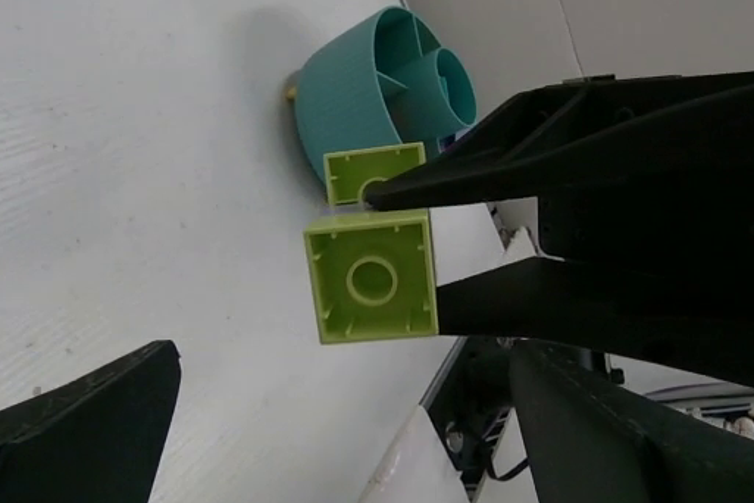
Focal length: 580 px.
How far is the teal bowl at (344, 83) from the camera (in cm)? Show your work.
Physical span ~ 13.6 cm
Edge pixels: (303, 148), (453, 53)
Apparent span = sqrt((453 - 303)**2 + (148 - 53)**2) = 178 px
Distance from the camera = focal length * physical span / apparent span = 580 * 13.6 / 178 = 44.3 cm
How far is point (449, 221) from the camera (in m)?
0.640
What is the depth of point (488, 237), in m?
0.718
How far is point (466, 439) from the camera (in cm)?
56.5
